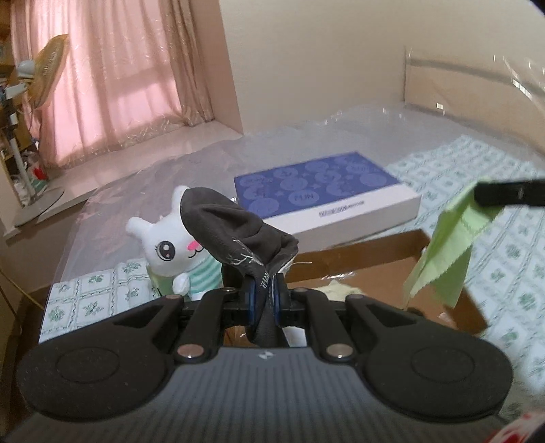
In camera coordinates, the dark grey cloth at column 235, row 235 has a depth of 6.5 in.
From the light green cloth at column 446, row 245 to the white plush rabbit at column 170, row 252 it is 13.0 in.
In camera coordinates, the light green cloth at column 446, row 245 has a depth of 6.0 in.
